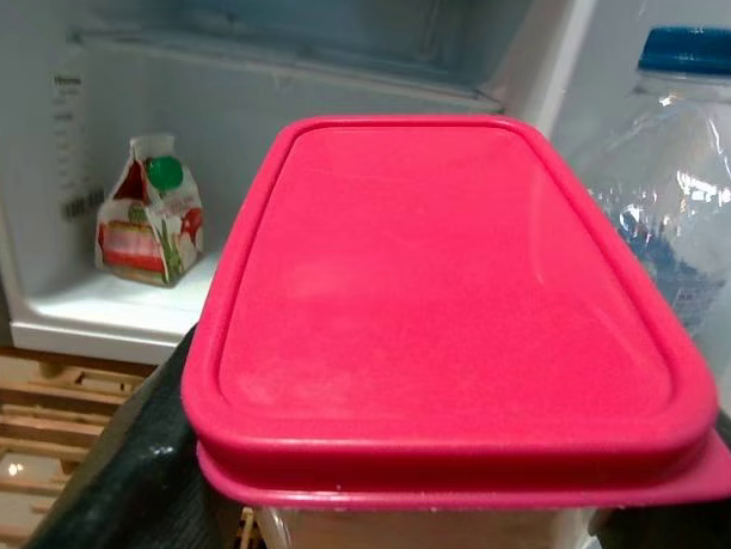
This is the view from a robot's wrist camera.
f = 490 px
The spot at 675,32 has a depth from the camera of 13.1 cm.
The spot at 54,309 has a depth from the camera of 36.2 cm.
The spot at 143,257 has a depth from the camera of 39.8 cm.
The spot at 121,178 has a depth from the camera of 37.3 cm.
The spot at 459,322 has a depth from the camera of 6.2 cm.
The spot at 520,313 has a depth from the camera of 6.3 cm.
